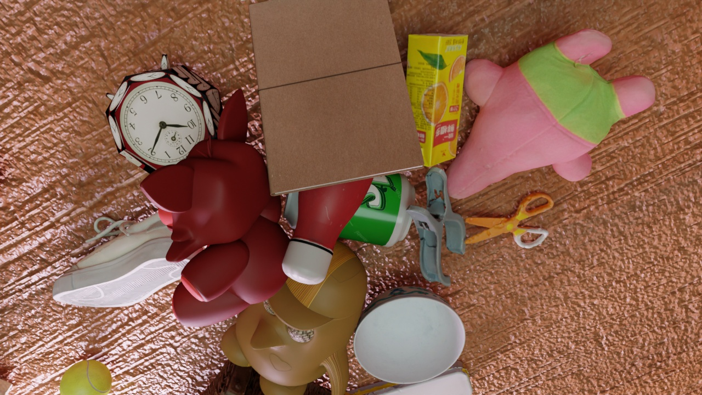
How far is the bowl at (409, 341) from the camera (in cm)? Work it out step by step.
Opposite edges: (353, 337), (465, 337)
Real size ≈ 15.0 cm
Size in the image = 465 - 353 = 112 px
Focal length ≈ 500 px
Depth = focal length * real size / size in the image = 500 * 15.0 / 112 = 67.0 cm
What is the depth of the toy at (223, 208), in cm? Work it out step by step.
Opposite edges: (224, 105), (274, 295)
Real size ≈ 19.1 cm
Size in the image = sqrt((274 - 224)^2 + (295 - 105)^2) = 196 px
Depth = focal length * real size / size in the image = 500 * 19.1 / 196 = 48.7 cm
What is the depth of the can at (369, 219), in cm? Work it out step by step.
Opposite edges: (287, 197), (412, 221)
Real size ≈ 14.8 cm
Size in the image = sqrt((412 - 287)^2 + (221 - 197)^2) = 127 px
Depth = focal length * real size / size in the image = 500 * 14.8 / 127 = 58.3 cm
